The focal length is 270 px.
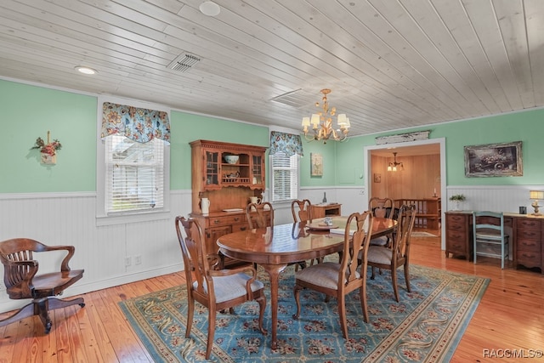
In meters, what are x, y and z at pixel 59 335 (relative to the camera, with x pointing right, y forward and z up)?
(-1.87, 2.41, -1.35)

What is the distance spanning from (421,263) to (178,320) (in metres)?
3.71

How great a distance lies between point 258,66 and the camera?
2.64m

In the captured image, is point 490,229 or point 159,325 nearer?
point 159,325

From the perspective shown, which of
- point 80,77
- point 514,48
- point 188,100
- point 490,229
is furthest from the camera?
point 490,229

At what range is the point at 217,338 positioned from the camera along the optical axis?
2.29 m

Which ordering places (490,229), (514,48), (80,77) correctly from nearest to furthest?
(514,48)
(80,77)
(490,229)

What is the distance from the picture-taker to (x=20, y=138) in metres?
2.94

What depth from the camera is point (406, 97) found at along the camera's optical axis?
364 cm

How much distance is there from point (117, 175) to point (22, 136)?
1.01 meters

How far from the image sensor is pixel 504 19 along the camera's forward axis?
193 cm

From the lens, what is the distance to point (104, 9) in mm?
1764

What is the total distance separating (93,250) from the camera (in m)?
3.38

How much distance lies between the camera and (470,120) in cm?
487

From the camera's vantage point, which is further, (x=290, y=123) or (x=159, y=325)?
(x=290, y=123)

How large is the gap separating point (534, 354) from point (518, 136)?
369 cm

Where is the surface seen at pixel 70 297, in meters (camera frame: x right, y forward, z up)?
(-2.33, 3.17, -1.35)

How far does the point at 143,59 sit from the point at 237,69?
86 centimetres

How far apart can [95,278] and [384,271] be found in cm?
386

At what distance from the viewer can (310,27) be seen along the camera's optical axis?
200 cm

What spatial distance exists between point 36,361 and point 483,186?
618cm

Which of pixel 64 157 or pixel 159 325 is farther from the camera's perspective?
pixel 64 157

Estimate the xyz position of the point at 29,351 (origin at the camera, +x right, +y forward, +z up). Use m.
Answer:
(-1.93, 2.18, -1.35)
